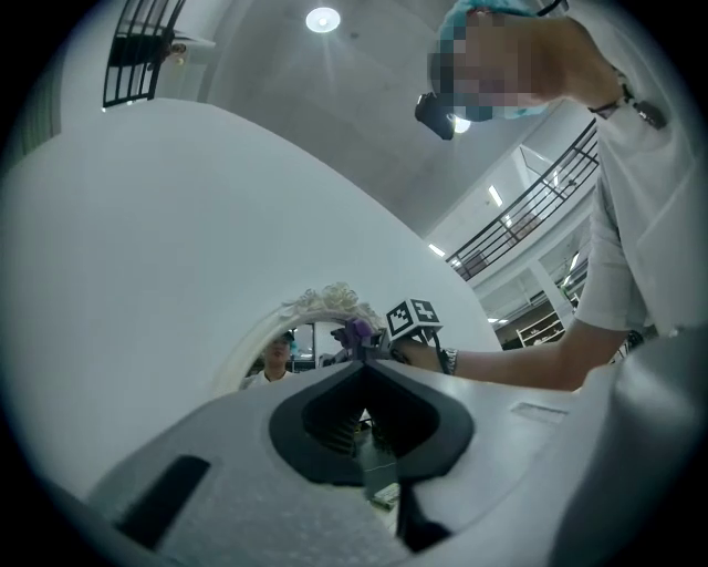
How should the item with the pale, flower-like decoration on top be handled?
Hold it gently by a plain part of its frame, so the raised decoration isn't knocked or broken.
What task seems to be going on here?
Possibly handling something with hand-held grippers
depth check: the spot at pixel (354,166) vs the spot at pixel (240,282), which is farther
The spot at pixel (354,166).
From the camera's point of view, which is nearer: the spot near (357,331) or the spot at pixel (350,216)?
The spot near (357,331).
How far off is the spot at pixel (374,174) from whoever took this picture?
367 cm.
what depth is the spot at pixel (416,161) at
341 cm.
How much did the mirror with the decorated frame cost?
I can't tell its price from a photo.
